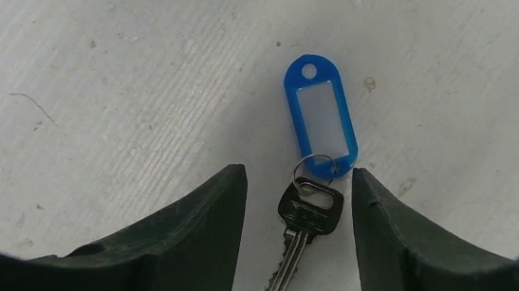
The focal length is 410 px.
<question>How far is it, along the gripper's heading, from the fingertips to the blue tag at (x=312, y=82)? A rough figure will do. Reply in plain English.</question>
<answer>3 centimetres forward.</answer>
